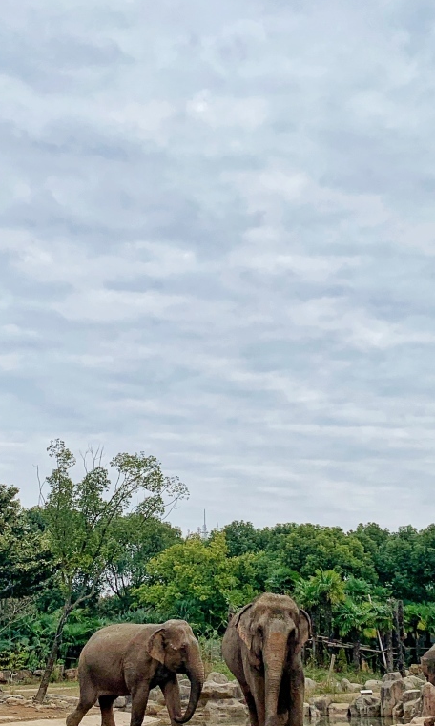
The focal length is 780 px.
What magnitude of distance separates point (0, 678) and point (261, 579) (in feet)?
54.4

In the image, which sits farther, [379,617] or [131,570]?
[131,570]

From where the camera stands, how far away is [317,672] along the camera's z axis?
3462 cm

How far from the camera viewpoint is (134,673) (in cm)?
1442

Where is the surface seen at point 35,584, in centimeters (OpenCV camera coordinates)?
(-727, 888, 3079)

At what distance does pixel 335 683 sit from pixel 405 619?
1072 centimetres

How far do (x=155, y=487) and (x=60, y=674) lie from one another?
55.7ft

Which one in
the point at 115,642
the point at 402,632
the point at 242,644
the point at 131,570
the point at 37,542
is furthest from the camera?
the point at 131,570

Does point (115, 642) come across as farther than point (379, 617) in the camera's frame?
No

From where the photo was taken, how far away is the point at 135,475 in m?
26.8

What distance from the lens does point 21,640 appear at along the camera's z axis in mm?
39552

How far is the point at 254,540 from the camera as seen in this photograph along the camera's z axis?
54.1 metres

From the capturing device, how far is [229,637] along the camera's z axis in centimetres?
1546

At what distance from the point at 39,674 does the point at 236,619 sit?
2838 cm

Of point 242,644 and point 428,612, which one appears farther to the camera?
point 428,612

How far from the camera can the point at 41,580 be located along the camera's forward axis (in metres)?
30.7

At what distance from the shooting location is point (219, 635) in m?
43.1

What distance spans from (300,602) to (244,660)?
2956 centimetres

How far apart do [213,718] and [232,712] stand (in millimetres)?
1733

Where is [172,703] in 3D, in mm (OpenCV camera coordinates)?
(-844, 6360, 14277)

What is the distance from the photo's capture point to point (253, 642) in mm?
11610

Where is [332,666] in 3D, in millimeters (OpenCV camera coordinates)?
(5000, 13219, 33504)

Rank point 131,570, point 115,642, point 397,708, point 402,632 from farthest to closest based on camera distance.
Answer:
1. point 131,570
2. point 402,632
3. point 397,708
4. point 115,642
